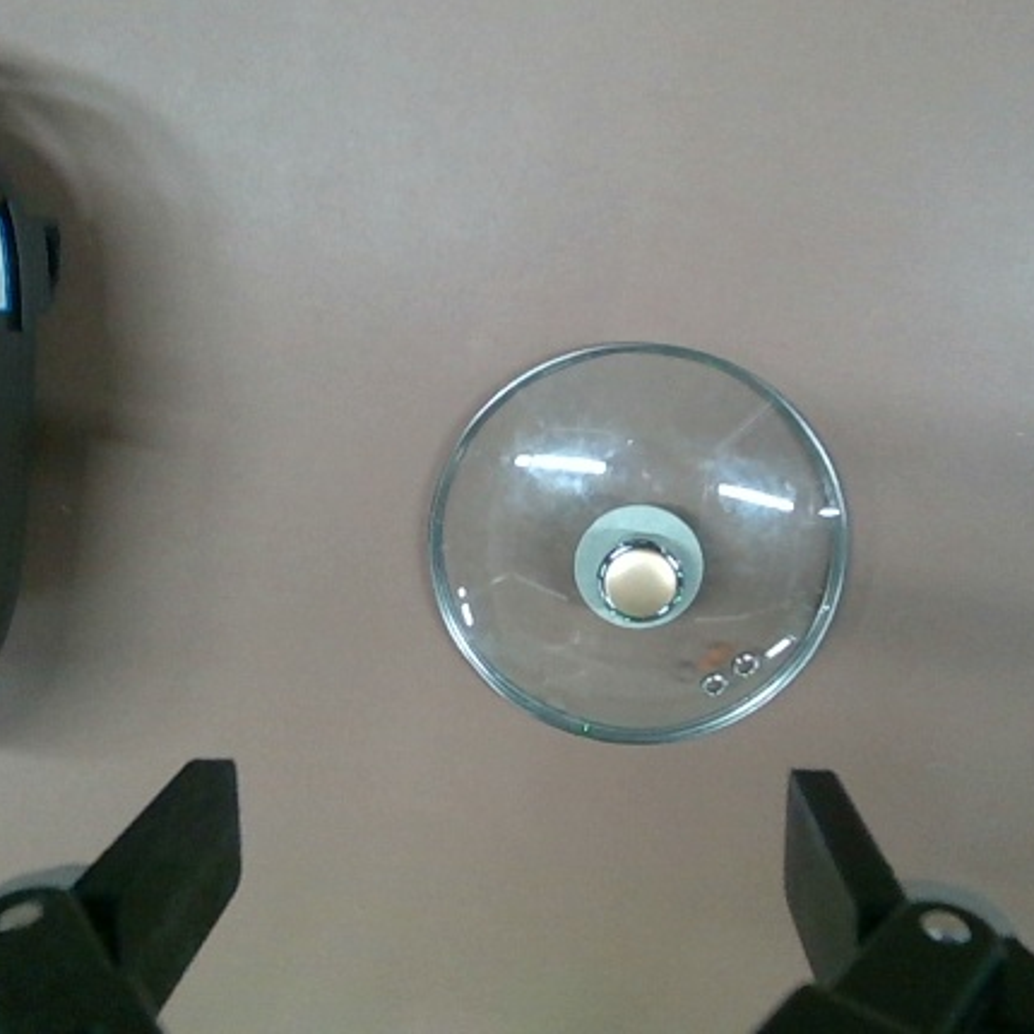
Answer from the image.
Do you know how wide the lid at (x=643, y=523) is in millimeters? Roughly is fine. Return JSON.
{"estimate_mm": 241}
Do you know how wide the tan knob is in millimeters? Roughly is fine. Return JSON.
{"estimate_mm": 40}
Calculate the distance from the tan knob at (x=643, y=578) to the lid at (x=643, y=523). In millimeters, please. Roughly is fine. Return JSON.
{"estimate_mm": 33}
